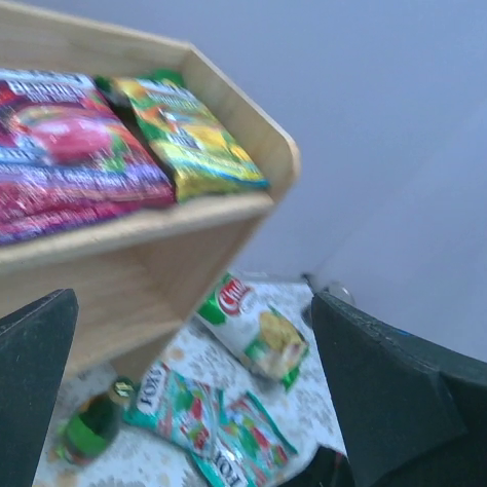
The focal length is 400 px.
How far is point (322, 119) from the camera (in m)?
0.734
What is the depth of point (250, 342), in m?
0.773
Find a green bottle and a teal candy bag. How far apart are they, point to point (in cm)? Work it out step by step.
Green bottle: pixel (91, 431), depth ≈ 49.2 cm
Teal candy bag: pixel (176, 406), depth ≈ 63.7 cm
Offset across the image ≈ 10.0 cm
Depth offset = 63.7 - 49.2 = 14.5 cm
Distance = √(offset across the image² + depth offset²) = √(10.0² + 14.5²) = 17.6 cm
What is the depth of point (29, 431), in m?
0.109
